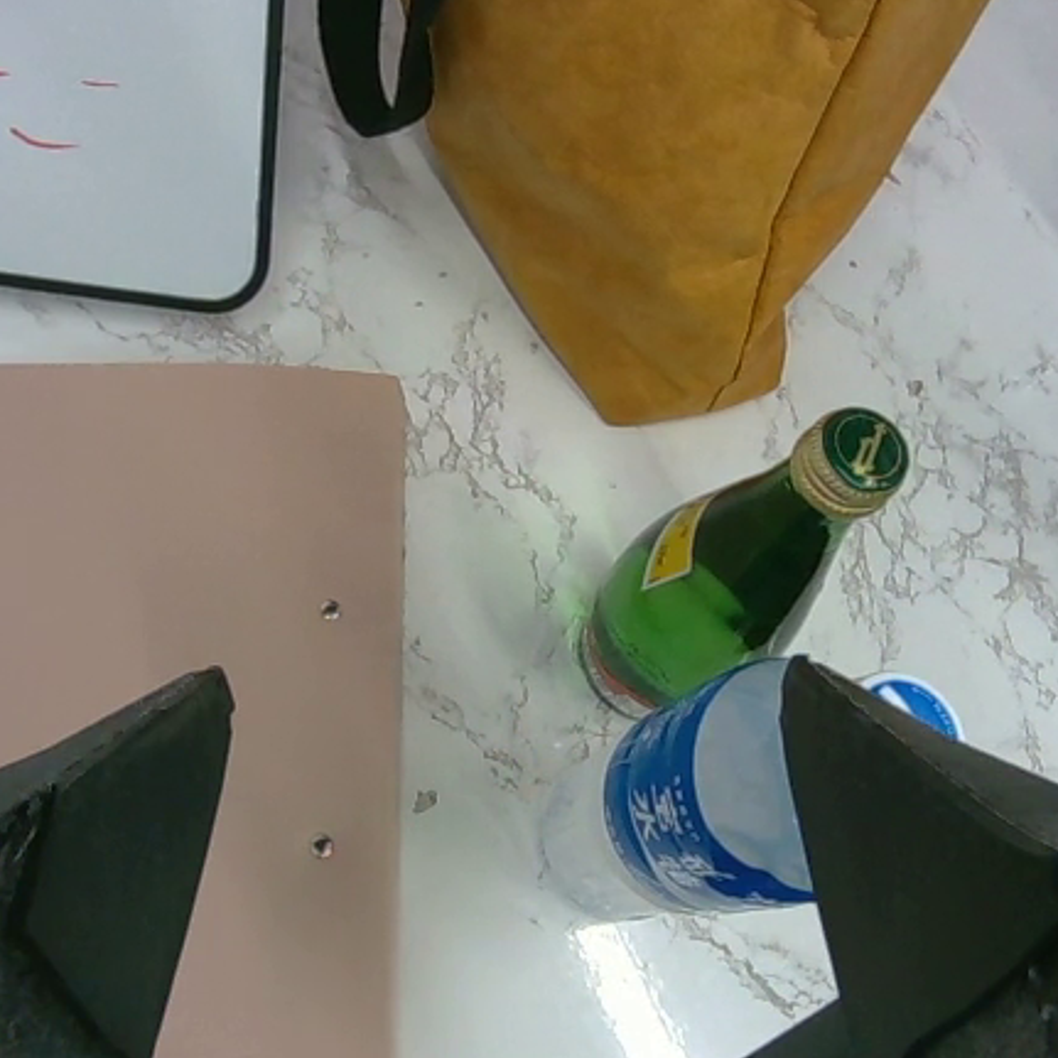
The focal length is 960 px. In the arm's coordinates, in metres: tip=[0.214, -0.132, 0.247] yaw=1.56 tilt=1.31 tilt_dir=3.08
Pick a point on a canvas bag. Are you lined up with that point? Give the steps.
Canvas bag: pixel (664, 148)
Where the gripper would land if it went straight down: (392, 871)
Error right in the picture ≈ 0.076 m
Error up in the picture ≈ 0.235 m
Picture right, in the arm's axes = (cos(yaw), sin(yaw)) = (cos(1.56), sin(1.56)) = (0.011, 1.000)
Picture up, in the arm's axes = (-sin(yaw), cos(yaw)) = (-1.000, 0.011)
Move = error right · picture right + error up · picture up = 0.076 · (0.011, 1.000) + 0.235 · (-1.000, 0.011) = (-0.234, 0.079) m
Goal = tip + move = (0.214, -0.132) + (-0.234, 0.079) = (-0.020, -0.053) m
Distance to move = √((-0.234)² + 0.079²) = 0.247 m
Lined up (within 0.02 m)? 0.247 ≥ 0.02, so no
